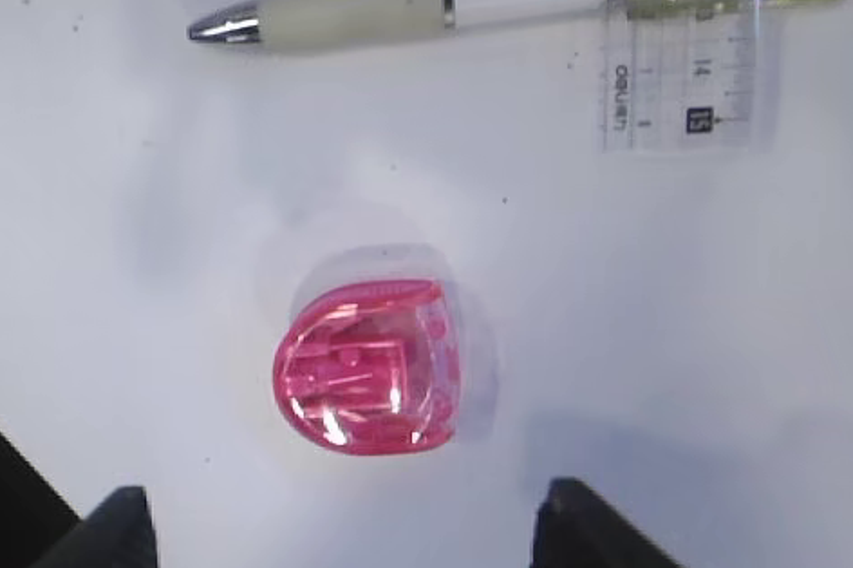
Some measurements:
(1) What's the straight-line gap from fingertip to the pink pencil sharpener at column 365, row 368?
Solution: 72 millimeters
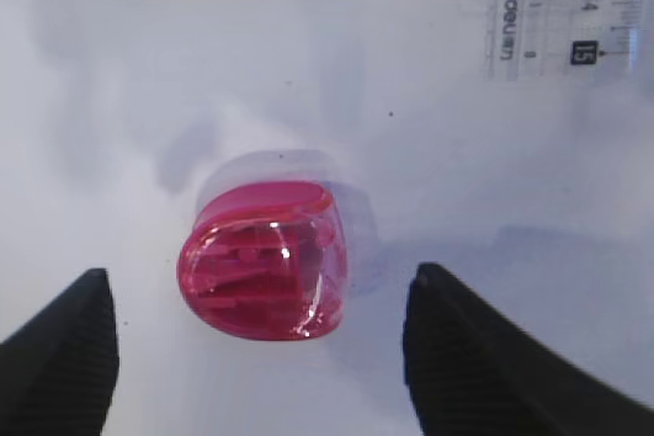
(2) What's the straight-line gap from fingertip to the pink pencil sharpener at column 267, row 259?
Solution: 22 millimeters
